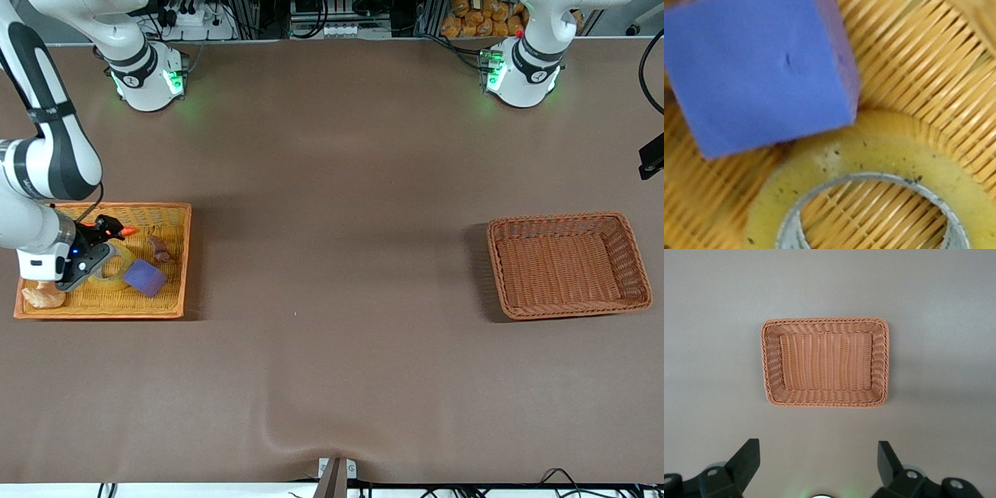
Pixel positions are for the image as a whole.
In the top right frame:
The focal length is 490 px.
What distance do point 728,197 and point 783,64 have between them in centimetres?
10.4

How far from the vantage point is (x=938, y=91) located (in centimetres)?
22.6

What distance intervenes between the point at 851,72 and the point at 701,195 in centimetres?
11.0

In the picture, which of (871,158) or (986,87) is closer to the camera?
(871,158)

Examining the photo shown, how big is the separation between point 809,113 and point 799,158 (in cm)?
2.6

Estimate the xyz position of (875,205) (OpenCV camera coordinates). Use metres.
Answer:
(0.022, 0.040, 0.245)

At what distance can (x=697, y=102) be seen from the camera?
18.3 centimetres

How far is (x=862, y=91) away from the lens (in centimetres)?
22.9

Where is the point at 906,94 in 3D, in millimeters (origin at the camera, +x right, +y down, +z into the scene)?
(35, -14, 228)

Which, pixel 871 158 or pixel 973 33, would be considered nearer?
pixel 871 158

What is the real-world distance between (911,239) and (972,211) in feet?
0.212

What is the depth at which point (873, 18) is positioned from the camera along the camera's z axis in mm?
219

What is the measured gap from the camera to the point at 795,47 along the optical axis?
0.174m

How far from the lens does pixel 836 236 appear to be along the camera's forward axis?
25.3 centimetres

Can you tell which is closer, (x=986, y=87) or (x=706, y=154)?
(x=706, y=154)

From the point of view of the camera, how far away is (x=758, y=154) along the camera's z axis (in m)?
0.244

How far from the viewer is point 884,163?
0.624ft
